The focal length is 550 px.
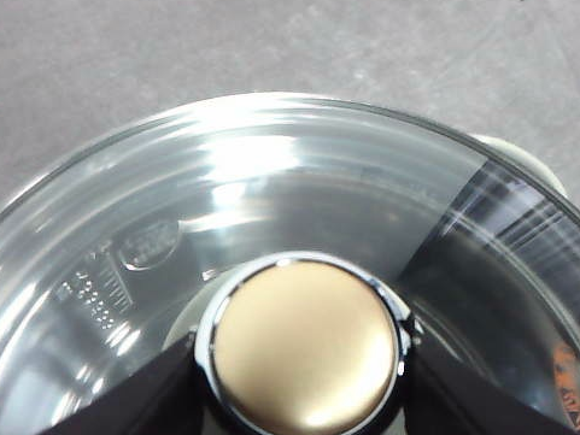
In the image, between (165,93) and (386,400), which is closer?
(386,400)

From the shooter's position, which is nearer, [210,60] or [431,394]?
[431,394]

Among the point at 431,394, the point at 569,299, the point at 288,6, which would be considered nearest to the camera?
the point at 431,394

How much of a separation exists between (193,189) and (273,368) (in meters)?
0.108

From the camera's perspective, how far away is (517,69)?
457mm

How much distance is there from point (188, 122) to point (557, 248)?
134mm

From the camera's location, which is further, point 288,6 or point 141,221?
point 288,6

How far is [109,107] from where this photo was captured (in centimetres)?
41.0

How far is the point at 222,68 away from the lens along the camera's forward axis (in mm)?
435

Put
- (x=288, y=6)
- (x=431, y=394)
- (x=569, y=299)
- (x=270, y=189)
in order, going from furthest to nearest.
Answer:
(x=288, y=6)
(x=270, y=189)
(x=569, y=299)
(x=431, y=394)

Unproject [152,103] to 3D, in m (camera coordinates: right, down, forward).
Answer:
(-0.102, -0.085, 0.413)

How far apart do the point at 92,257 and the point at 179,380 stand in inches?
3.90

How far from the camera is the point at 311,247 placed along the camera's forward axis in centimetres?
20.2

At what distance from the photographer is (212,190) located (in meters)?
0.199

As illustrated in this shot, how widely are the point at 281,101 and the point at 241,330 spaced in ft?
0.381

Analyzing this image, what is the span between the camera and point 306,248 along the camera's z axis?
20.3 cm

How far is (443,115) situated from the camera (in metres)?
0.423

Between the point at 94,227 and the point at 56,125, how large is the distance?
0.809 feet

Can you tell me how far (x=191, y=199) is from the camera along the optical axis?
0.198 m

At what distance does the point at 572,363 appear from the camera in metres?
0.170

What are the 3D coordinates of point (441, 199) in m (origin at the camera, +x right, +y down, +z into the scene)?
(0.054, -0.006, 0.195)

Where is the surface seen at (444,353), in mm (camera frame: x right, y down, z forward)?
(32, 28, 112)

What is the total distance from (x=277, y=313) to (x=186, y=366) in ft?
0.068
